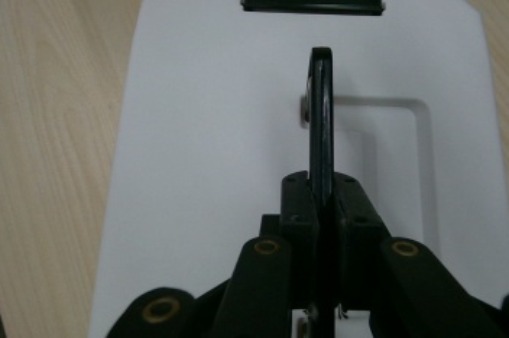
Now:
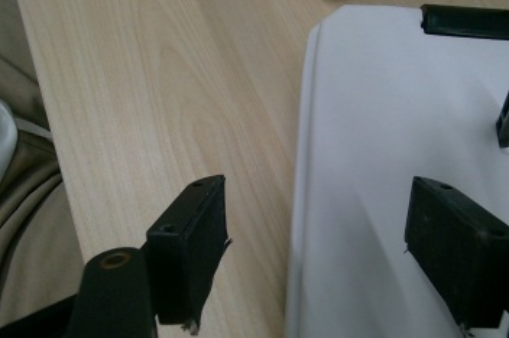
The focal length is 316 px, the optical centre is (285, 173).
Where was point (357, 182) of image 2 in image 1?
[169, 160]
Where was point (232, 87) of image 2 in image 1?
[97, 75]
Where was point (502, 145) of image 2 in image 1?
[305, 119]
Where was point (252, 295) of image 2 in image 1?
hidden
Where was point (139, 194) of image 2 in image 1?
[20, 175]
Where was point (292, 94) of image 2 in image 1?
hidden
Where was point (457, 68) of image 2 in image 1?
[273, 47]
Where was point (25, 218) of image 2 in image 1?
out of view
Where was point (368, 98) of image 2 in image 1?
[186, 83]
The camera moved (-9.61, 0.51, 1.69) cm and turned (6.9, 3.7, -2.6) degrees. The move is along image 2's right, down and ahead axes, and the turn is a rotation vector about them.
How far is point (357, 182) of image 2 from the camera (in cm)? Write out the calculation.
In image 1: (169, 160)
Lens distortion: small
With the camera's turn undone = (169, 160) rotated by (-6.9, -3.7, 2.6) degrees = (145, 192)
Shift in x = 145 − 357 = -212 px
Pixels from centre = 145 − 285 = -140 px
Depth = (focal length × move right − pixels from centre × move ahead) / shift = (316 × (-9.61) − (-140) × 1.69) / (-212) = (-3036.76 − (-236.6)) / (-212) = -2800.16 / (-212) = 13.2 cm
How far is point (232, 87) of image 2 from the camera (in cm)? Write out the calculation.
In image 1: (97, 75)
Lens distortion: small
With the camera's turn undone = (97, 75) rotated by (-6.9, -3.7, 2.6) degrees = (79, 103)
Shift in x = 79 − 232 = -153 px
Pixels from centre = 79 − 285 = -206 px
Depth = (focal length × move right − pixels from centre × move ahead) / shift = (316 × (-9.61) − (-206) × 1.69) / (-153) = (-3036.76 − (-348.14)) / (-153) = -2688.62 / (-153) = 17.6 cm
